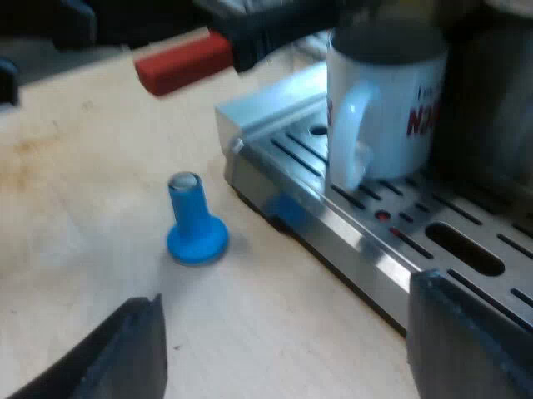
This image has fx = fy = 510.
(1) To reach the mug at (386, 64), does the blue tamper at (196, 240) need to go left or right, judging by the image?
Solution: right
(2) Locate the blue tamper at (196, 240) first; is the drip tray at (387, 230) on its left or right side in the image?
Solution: right
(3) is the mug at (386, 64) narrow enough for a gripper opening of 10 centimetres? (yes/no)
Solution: Yes.
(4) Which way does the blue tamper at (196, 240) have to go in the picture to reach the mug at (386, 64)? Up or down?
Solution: up
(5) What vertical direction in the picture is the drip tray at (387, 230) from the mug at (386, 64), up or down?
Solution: down
